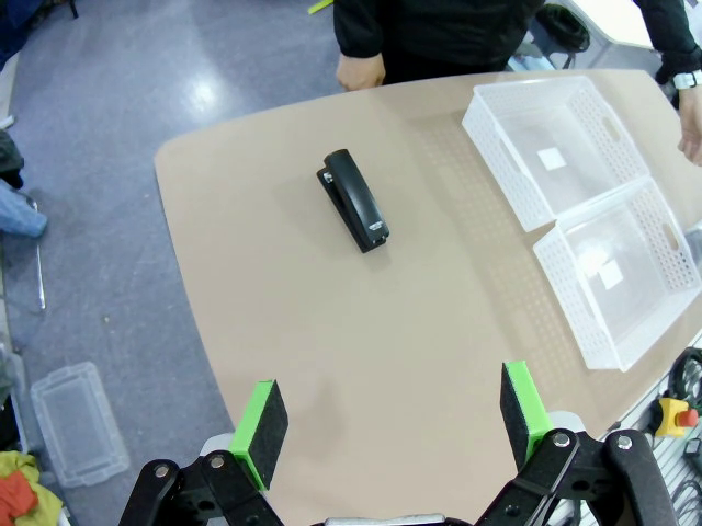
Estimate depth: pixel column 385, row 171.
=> Around 51.0 cm.
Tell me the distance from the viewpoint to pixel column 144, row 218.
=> Around 136.8 cm.
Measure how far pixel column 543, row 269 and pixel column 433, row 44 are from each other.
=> Around 44.4 cm.
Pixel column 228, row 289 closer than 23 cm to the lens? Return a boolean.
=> False
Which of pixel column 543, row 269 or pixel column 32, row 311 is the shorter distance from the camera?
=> Pixel column 543, row 269.
